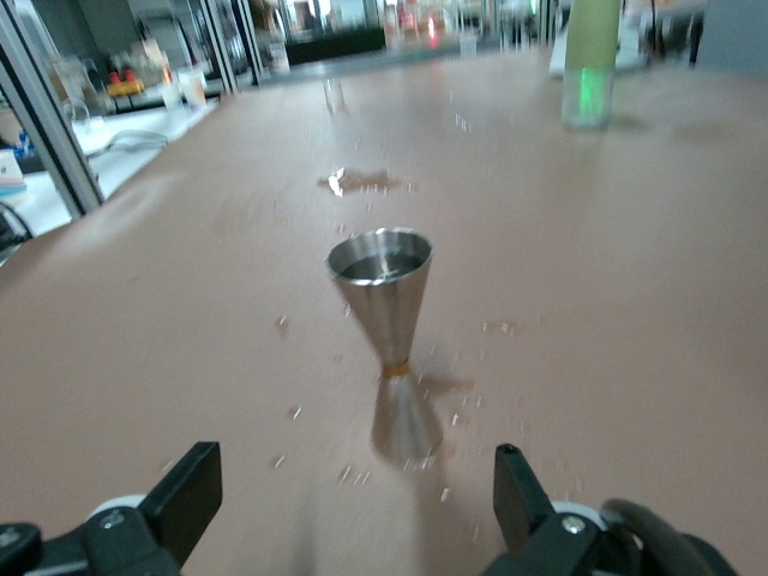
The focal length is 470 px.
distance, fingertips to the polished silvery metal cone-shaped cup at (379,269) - 93 millimetres.
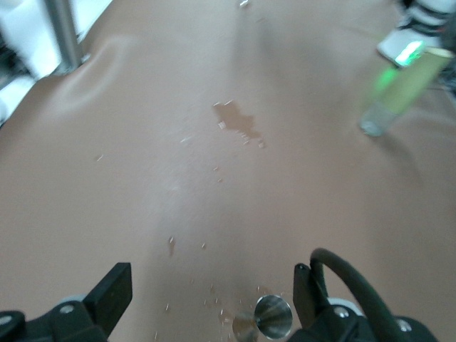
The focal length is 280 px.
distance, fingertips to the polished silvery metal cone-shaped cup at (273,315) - 208 millimetres.
